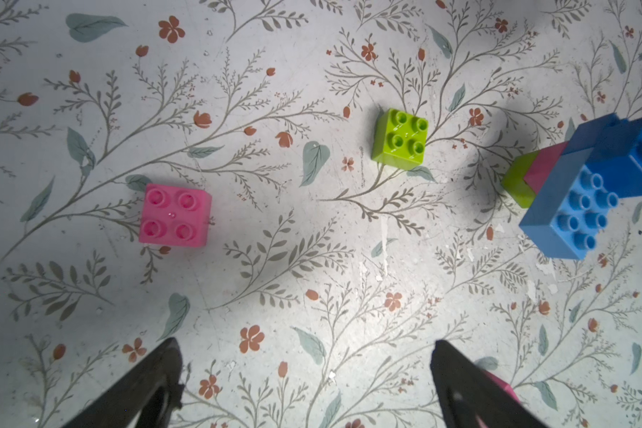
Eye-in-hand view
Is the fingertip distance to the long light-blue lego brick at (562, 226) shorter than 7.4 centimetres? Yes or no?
no

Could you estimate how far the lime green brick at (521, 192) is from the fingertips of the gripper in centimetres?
It measures 21.3 centimetres.

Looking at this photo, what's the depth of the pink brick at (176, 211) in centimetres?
The camera is 13.8 centimetres from the pink brick at (176, 211).

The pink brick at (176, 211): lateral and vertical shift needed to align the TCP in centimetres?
It needs 7.9 centimetres to the left and 2.8 centimetres up.

